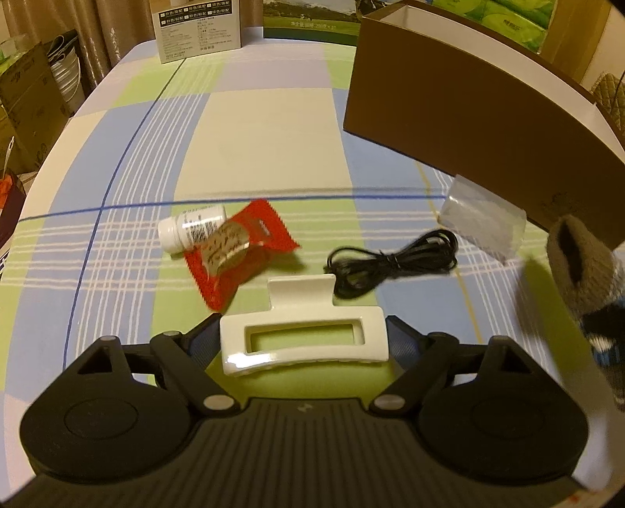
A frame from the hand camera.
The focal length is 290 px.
Quick one: depth of the checked tablecloth at [258, 129] (inches)?
10.4 inches
What distance is the brown cardboard box at [468, 106] from the camera at (inches)?
7.3 inches
Give me the direct distance from the brown cardboard box at [468, 106] to the checked tablecloth at [258, 129]. Use inches.
7.6 inches
I'm trying to figure out if the spot at [409, 151] or the spot at [349, 329] is closer to the camera. Which?
the spot at [349, 329]
